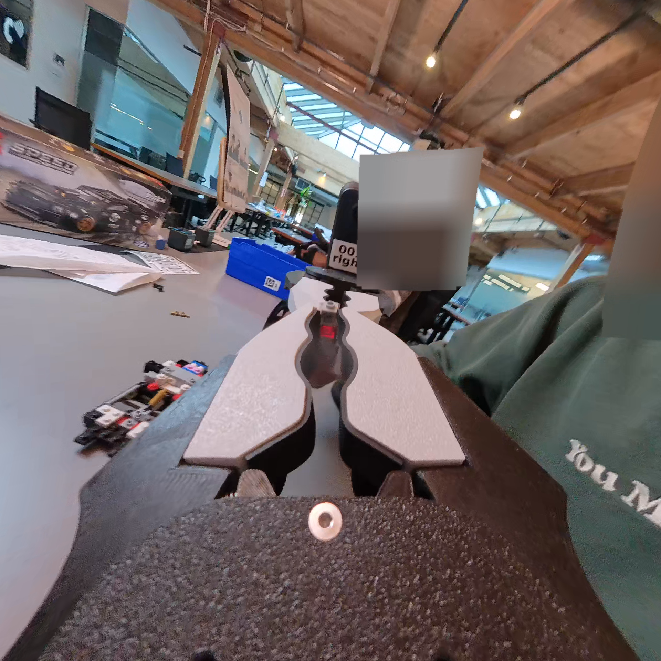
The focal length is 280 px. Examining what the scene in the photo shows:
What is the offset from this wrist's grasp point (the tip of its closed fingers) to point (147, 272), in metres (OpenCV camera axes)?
(-0.304, -0.087, 0.319)

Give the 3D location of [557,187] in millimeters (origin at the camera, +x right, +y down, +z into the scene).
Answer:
(3630, -2296, 4440)

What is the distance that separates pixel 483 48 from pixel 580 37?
0.91m

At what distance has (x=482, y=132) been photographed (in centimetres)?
424.6

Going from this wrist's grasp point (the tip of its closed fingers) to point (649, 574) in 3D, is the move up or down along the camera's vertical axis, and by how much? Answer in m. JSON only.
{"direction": "down", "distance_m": 0.141}

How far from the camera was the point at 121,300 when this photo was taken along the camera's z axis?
38.7cm

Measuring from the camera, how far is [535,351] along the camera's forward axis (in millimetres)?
287

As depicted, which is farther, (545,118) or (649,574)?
(545,118)

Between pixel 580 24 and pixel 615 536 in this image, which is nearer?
pixel 615 536

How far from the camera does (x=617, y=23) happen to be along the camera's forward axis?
2.29m

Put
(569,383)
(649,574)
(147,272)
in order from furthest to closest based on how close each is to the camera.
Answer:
(147,272), (569,383), (649,574)

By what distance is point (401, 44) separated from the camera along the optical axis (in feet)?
11.34

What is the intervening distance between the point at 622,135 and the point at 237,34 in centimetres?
521.6

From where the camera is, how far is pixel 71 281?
0.37m

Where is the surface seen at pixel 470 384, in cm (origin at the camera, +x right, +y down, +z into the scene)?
(17.6, 6.7, 34.8)

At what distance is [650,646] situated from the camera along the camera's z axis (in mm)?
136

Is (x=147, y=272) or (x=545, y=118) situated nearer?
(x=147, y=272)

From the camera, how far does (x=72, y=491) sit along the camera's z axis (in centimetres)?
16.6

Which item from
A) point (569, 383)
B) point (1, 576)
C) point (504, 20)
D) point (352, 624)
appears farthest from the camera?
point (504, 20)

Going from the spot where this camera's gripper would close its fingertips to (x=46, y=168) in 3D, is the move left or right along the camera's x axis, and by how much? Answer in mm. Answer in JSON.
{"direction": "left", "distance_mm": 440}

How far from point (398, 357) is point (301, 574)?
0.07 m

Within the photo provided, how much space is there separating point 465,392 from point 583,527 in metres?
0.18

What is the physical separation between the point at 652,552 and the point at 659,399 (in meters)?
0.09

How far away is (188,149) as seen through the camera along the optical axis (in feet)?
14.83

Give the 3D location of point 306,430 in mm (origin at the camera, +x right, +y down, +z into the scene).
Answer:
(-6, 26, 72)

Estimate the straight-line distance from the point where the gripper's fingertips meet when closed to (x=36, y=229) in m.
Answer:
0.61

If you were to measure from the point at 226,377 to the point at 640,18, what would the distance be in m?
4.09
